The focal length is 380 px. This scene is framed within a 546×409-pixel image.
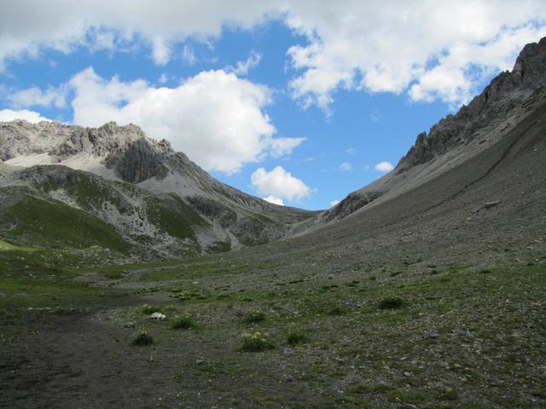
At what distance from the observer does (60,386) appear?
16031 millimetres

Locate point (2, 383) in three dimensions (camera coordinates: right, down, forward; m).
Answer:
(-11.51, 7.62, 16.30)

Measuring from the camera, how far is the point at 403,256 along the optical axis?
47.4m

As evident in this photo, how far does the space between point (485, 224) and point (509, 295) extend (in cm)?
3118

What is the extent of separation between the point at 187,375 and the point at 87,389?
4.03m

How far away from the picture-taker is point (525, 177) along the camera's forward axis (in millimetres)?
69000

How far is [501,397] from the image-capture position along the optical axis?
41.3 ft

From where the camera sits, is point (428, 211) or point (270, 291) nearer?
point (270, 291)

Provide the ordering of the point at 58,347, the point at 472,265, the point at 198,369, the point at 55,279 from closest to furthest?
the point at 198,369
the point at 58,347
the point at 472,265
the point at 55,279

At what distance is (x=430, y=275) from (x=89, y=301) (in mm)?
37808

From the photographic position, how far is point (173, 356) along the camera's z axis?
66.7ft

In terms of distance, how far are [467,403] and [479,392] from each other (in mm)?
1030

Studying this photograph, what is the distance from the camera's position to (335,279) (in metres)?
42.6

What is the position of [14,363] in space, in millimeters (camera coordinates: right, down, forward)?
(-13039, 8039, 19312)

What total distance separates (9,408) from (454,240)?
46.7 metres

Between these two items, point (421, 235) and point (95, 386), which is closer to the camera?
point (95, 386)

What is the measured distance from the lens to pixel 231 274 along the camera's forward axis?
66062 millimetres

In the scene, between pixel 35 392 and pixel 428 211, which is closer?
pixel 35 392

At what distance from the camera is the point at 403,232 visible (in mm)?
64500

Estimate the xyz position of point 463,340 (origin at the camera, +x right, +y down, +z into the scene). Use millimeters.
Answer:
(8862, 6325, 17766)

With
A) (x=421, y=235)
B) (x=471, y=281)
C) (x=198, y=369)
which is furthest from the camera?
(x=421, y=235)

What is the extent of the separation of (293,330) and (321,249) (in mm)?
51660

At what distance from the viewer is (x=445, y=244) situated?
47.0m
